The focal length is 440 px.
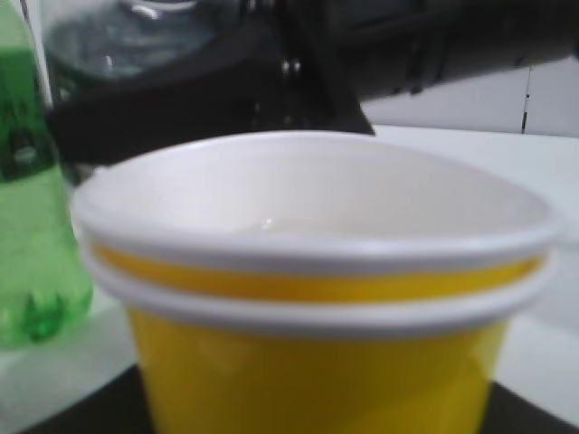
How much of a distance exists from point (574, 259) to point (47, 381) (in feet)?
1.035

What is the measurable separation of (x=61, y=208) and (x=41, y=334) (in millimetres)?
68

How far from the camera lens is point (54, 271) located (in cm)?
24.3

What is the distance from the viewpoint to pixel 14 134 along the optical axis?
210 mm

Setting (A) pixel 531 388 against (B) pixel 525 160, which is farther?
(B) pixel 525 160

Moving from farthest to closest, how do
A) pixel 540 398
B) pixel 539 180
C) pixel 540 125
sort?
pixel 540 125 > pixel 539 180 > pixel 540 398

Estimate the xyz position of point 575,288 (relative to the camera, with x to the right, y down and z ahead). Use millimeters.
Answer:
(168, 51, 264)

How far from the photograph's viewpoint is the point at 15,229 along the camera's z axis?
0.734 ft

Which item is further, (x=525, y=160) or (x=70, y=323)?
(x=525, y=160)

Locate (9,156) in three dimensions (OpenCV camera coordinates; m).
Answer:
(-0.131, -0.021, 0.210)

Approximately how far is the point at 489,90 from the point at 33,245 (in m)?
0.558

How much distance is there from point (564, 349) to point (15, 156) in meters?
0.280

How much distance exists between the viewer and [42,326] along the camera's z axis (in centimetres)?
24.0

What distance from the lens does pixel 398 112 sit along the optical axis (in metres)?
0.653

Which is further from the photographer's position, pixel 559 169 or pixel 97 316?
pixel 559 169

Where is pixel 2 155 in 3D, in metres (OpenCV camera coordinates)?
(-0.133, -0.021, 0.208)

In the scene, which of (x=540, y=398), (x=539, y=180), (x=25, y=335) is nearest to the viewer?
(x=540, y=398)

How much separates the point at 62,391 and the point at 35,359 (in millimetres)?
32

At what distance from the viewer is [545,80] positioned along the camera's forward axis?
55.6 cm

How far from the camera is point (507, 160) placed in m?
0.474

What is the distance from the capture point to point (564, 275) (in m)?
0.276

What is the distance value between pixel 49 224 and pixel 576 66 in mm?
583

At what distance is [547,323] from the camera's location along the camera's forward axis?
238 millimetres
